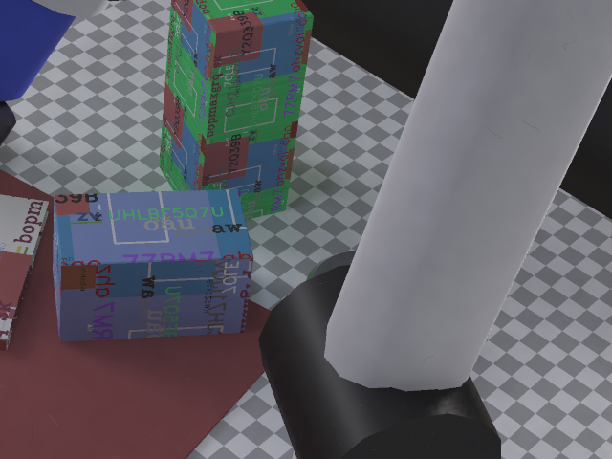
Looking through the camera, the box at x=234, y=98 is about 111.8 cm away.
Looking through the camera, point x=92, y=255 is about 105.2 cm away.
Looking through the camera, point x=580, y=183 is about 131.4 cm away.
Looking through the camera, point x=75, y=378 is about 107.0 cm away.
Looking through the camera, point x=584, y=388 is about 112.0 cm away.
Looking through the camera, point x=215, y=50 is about 108.1 cm away.
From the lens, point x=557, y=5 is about 67.0 cm away.
